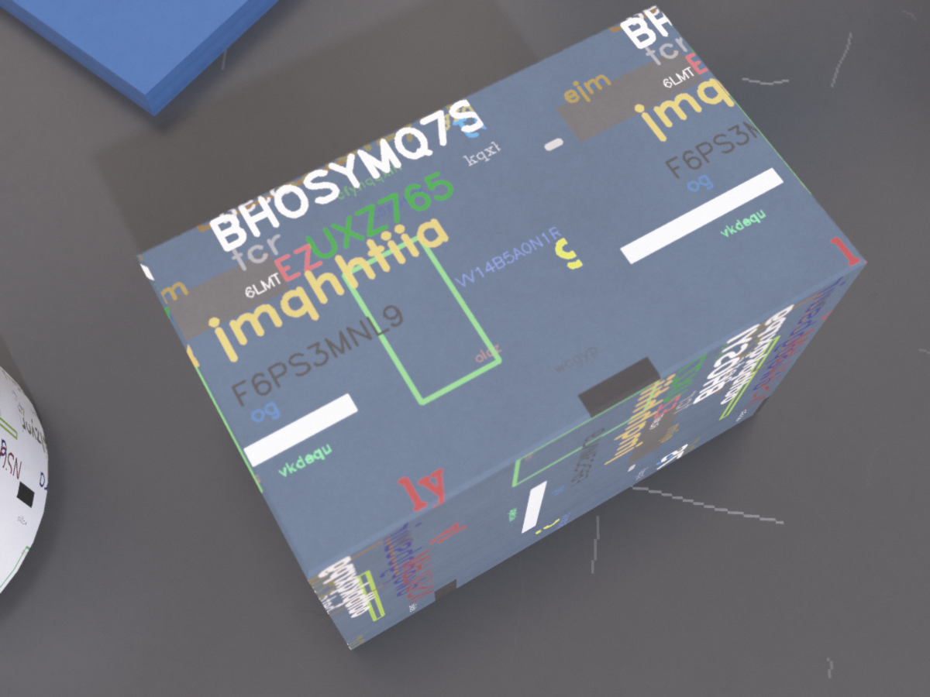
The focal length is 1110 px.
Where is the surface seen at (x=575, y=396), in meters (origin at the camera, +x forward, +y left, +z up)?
(0.186, -0.019, -0.008)

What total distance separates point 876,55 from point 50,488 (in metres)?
0.25

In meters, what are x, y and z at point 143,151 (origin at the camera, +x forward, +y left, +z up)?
(0.297, 0.086, 0.053)

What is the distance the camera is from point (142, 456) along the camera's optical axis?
263 millimetres

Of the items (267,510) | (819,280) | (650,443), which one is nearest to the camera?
(819,280)

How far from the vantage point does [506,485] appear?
7.59 inches

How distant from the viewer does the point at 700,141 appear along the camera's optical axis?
206 mm

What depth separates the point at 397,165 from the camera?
20.4 cm

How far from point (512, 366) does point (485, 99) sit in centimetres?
5.5

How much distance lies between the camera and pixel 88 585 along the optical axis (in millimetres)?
251

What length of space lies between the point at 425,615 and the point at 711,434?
0.257 feet

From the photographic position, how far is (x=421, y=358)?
18.9cm

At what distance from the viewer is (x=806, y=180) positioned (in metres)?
0.29

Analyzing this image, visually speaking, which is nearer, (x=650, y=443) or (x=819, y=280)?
(x=819, y=280)

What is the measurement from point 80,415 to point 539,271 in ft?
0.43

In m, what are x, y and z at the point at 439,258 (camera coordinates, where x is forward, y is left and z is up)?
(0.196, 0.004, 0.016)

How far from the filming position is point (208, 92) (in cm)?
30.5

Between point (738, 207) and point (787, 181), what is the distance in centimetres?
1.1

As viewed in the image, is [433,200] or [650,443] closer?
[433,200]

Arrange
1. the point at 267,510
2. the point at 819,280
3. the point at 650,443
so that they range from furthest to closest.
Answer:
the point at 267,510, the point at 650,443, the point at 819,280

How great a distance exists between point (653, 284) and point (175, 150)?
157 mm

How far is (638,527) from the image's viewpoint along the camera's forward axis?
0.26m

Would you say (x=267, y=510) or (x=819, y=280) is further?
(x=267, y=510)
